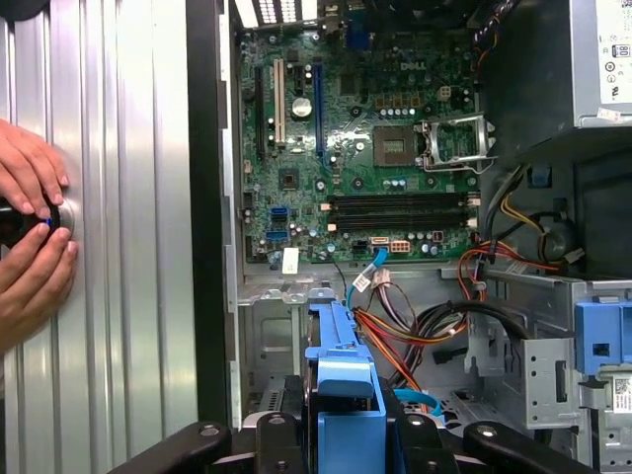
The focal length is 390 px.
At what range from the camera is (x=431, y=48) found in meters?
0.406

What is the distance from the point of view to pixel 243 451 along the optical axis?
0.338 feet

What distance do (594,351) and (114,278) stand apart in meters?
0.442

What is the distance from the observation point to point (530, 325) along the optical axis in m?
0.312

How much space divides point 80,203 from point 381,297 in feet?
1.122

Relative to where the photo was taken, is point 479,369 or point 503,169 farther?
point 503,169

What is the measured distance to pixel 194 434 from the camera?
0.336ft

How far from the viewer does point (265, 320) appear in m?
0.421

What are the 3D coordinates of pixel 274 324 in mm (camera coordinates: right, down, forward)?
(-45, 89, 421)

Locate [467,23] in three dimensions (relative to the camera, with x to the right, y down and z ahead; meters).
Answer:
(0.142, -0.205, 0.361)

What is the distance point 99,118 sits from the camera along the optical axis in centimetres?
42.6

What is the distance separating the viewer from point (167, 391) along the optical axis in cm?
42.7

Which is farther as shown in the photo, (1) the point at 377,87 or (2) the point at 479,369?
(1) the point at 377,87

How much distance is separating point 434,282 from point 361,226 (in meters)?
0.101

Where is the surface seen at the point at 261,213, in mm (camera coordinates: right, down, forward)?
(-57, -30, 407)

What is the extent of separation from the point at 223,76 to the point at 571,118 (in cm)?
23.9

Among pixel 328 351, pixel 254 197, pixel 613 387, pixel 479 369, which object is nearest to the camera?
pixel 328 351

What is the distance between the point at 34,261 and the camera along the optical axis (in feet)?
1.263

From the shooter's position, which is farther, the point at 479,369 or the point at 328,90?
the point at 328,90

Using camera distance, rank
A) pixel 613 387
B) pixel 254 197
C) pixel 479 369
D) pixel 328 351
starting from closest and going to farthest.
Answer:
pixel 328 351
pixel 613 387
pixel 479 369
pixel 254 197

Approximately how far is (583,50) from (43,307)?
0.524 m

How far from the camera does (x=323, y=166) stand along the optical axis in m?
0.407

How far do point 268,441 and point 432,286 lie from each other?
1.134 ft
